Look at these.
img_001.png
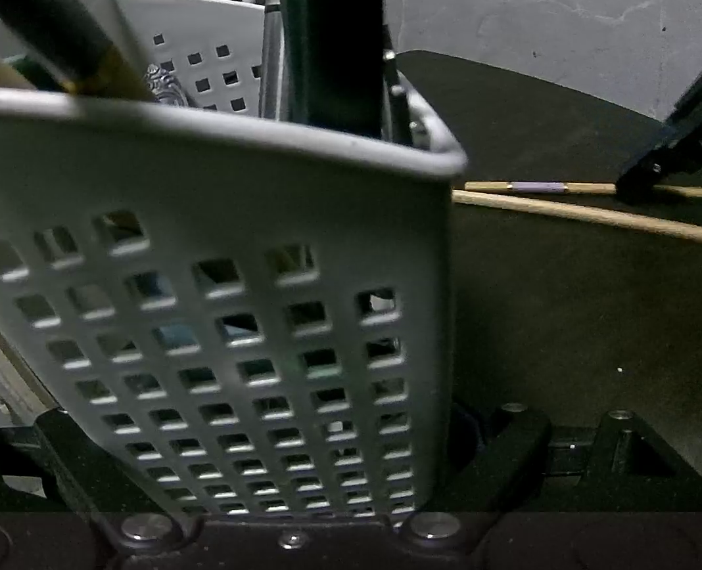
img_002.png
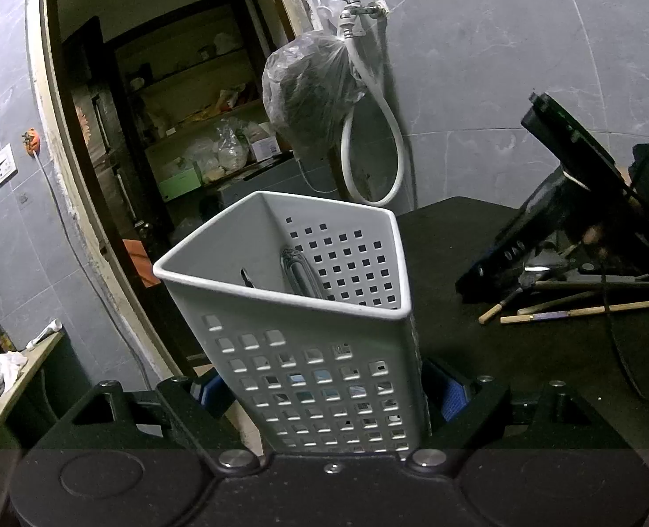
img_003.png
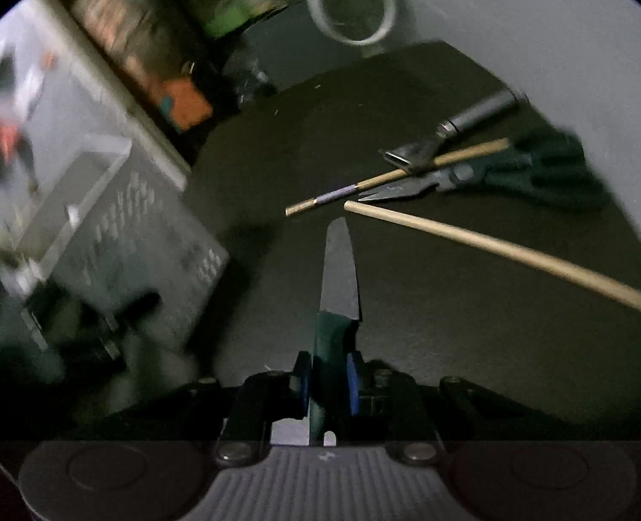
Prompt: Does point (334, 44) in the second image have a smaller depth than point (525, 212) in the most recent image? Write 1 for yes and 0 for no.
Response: 0

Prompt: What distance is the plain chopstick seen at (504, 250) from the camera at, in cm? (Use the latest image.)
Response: about 17.3 centimeters

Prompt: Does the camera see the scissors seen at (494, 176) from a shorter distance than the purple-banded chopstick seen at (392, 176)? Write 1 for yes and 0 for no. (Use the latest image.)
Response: 1

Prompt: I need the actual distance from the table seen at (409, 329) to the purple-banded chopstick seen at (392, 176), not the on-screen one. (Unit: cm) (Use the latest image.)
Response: about 13.9 centimeters

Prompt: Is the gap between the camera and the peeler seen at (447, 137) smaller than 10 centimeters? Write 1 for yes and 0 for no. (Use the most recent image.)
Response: 0

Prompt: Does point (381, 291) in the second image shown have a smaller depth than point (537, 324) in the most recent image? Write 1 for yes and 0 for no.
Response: 0

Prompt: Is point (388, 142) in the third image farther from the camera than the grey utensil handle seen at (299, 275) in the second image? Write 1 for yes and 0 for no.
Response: 1

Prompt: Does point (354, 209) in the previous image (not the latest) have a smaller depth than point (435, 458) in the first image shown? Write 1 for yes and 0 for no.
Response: 0

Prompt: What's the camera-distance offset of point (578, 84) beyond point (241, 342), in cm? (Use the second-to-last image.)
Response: about 17.8 centimeters

